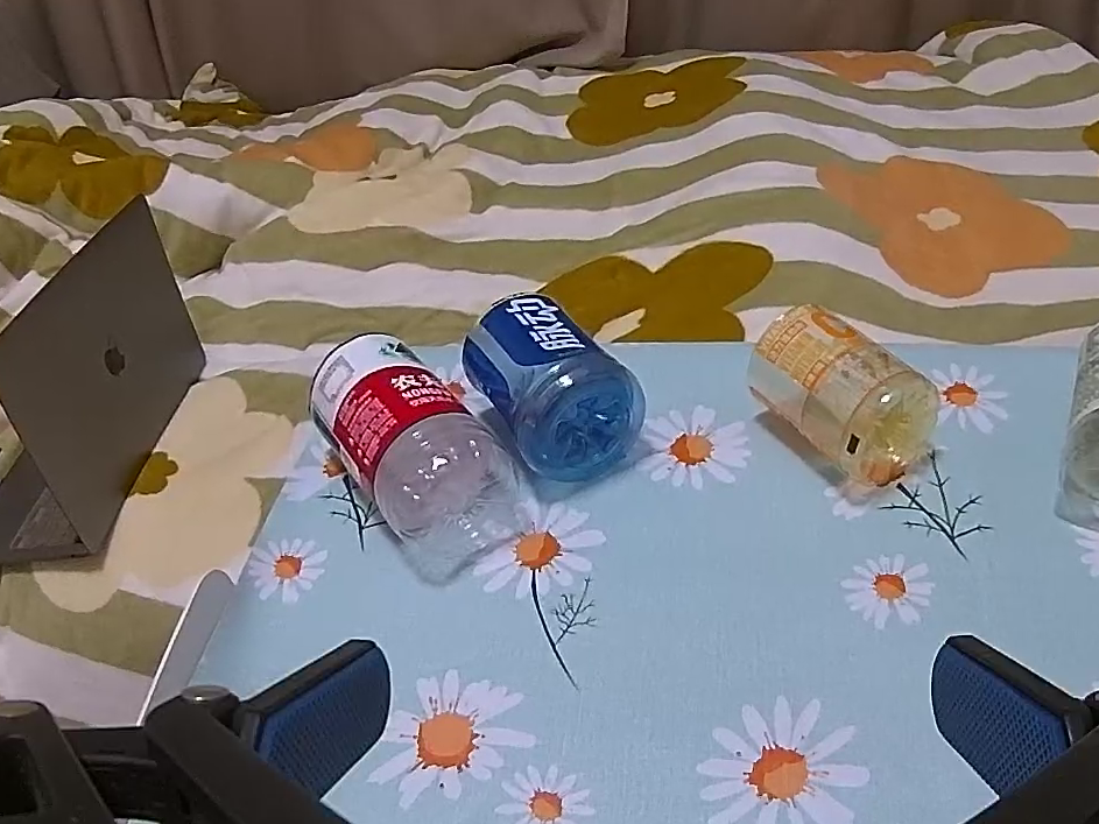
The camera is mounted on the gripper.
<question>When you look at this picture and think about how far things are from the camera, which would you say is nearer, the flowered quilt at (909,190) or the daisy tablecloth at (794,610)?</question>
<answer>The daisy tablecloth is nearer the lens.</answer>
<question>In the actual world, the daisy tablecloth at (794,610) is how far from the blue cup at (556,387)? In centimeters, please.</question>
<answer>It's about 14.6 cm.</answer>
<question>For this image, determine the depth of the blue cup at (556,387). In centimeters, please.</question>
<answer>Maybe 39.8 cm.</answer>
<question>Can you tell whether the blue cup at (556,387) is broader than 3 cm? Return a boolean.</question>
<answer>True</answer>
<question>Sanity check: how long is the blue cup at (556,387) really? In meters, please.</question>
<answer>Maybe 0.103 m.</answer>
